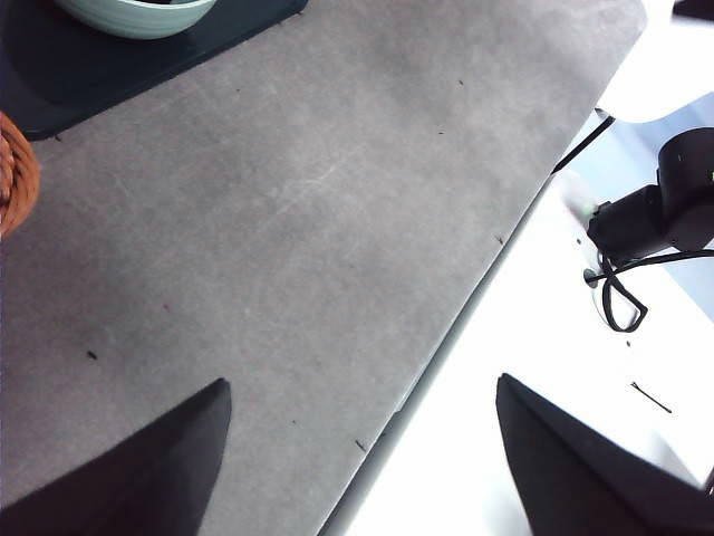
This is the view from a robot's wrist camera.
**Question:** I'm trying to figure out the layout here. Is the bowl at pixel (x=132, y=19) on the left or the right of the wicker basket at pixel (x=18, y=162) in the photo?
**Answer:** Right

**Question:** Is the dark tray at pixel (x=65, y=72) offset to the right relative to the end effector? Answer yes or no.
**Answer:** No

**Question:** To put the wicker basket at pixel (x=18, y=162) at the dark tray at pixel (x=65, y=72), which way in the frame must it move? Answer with up or down.
**Answer:** Up

**Question:** Which vertical direction in the image leads the gripper toward the bowl at pixel (x=132, y=19)?
**Answer:** Up

